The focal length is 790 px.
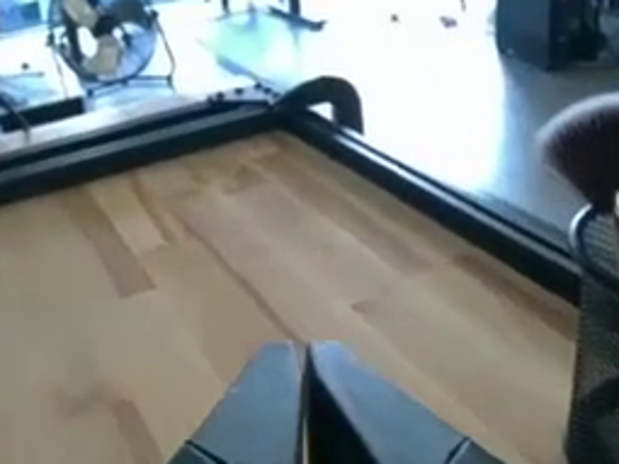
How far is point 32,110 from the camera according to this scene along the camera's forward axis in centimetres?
205.7

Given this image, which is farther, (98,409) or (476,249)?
(476,249)

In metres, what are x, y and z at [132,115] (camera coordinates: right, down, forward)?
(-0.170, -0.111, 0.743)

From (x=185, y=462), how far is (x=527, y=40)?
3.666 meters

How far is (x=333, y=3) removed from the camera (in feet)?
15.577

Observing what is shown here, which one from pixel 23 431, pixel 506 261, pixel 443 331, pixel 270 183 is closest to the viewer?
pixel 23 431

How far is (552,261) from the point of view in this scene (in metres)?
0.442

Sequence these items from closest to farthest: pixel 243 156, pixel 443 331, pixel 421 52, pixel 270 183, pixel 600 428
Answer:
pixel 600 428
pixel 443 331
pixel 270 183
pixel 243 156
pixel 421 52

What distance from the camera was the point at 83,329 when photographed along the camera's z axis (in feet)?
1.474

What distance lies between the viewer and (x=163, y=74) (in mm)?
3912

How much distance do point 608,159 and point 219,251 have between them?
0.272 metres

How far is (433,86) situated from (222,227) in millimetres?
2991

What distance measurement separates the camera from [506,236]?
1.555ft

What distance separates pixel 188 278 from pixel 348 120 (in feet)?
0.902

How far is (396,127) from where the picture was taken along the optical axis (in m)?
3.036

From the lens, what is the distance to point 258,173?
24.76 inches

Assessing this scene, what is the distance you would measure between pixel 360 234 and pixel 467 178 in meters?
2.118

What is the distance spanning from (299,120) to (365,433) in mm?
634

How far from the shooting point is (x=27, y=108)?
207.9 centimetres

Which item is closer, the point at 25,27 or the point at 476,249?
the point at 476,249

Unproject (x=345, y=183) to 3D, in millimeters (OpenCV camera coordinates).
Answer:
(26, -36, 598)

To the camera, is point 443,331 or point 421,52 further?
point 421,52

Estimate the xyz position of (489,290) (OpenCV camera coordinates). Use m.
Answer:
(0.099, 0.033, 0.452)
